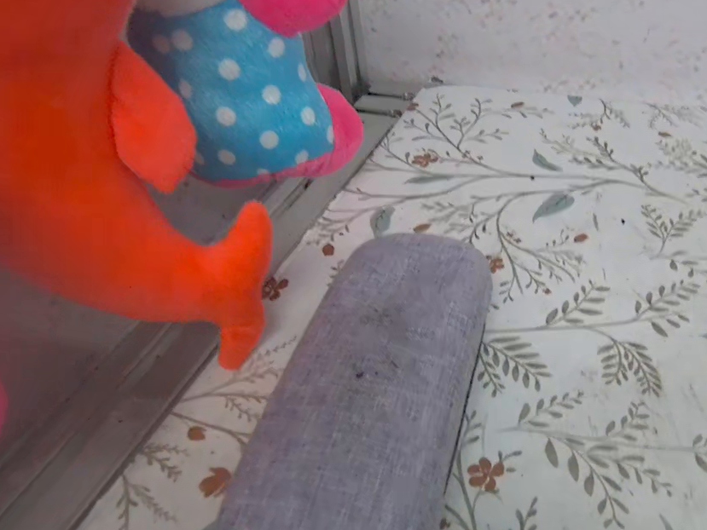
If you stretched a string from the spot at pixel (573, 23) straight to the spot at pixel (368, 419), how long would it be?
35.8cm
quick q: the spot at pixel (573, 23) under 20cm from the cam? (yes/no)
no
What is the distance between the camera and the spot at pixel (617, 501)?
16.4cm
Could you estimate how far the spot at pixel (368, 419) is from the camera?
16.6cm
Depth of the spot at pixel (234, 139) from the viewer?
27.2cm
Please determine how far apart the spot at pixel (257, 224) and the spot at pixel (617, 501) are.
16.4cm
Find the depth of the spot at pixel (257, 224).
24.1cm
